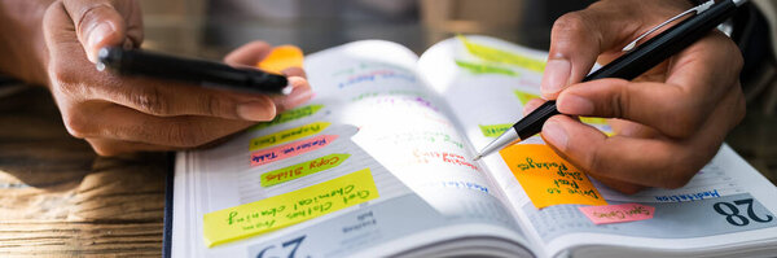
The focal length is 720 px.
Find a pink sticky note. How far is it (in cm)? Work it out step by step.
Location: (290, 149)
Edges: (251, 161), (337, 136)
Size in pixels = sqrt((337 - 251)^2 + (161 - 136)^2) = 90 px
Real size: about 4.7 cm
Distance = focal length * real size / size in pixels = 720 * 4.7 / 90 = 37.6 cm
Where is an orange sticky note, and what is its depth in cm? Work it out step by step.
Location: (549, 176)
Edges: (501, 151), (606, 204)
Size in pixels = sqrt((606 - 501)^2 + (204 - 151)^2) = 118 px
Real size: about 5.8 cm
Distance = focal length * real size / size in pixels = 720 * 5.8 / 118 = 35.4 cm
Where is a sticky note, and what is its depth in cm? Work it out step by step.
Location: (288, 208)
Edges: (202, 232), (374, 183)
Size in pixels = sqrt((374 - 202)^2 + (232 - 183)^2) = 179 px
Real size: about 8.4 cm
Distance = focal length * real size / size in pixels = 720 * 8.4 / 179 = 33.8 cm
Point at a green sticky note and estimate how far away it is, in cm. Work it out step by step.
Location: (503, 56)
Edges: (459, 38), (544, 68)
Size in pixels = sqrt((544 - 459)^2 + (68 - 38)^2) = 90 px
Real size: about 6.2 cm
Distance = focal length * real size / size in pixels = 720 * 6.2 / 90 = 49.6 cm
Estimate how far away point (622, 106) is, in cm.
32.7
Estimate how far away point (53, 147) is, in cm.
42.3
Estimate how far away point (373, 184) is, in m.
0.340
